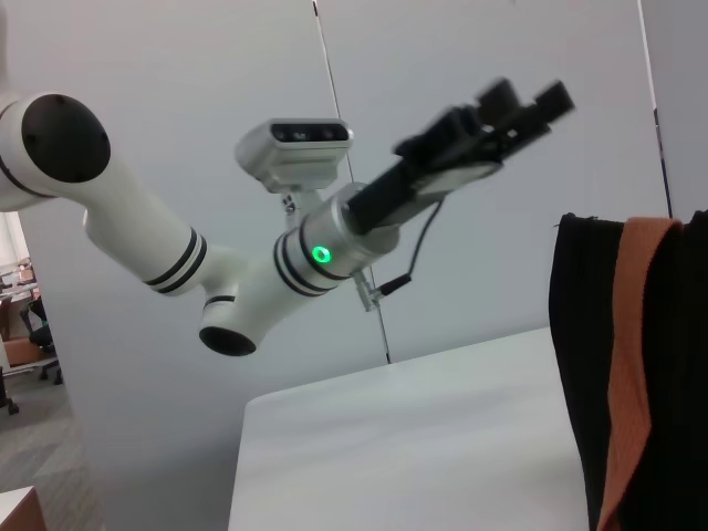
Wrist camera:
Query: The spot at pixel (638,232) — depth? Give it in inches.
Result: Maybe 11.4 inches.
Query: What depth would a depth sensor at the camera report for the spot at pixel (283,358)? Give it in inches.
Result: Approximately 33.6 inches.
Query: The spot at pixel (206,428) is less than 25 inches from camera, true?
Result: No.
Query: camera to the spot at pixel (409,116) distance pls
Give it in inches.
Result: About 32.6 inches.
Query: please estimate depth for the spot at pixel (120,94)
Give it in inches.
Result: The spot at pixel (120,94) sits about 30.8 inches away.
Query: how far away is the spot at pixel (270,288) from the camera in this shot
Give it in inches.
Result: Roughly 21.4 inches.
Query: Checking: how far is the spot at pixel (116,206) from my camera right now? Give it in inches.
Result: It's roughly 19.0 inches from the lens.
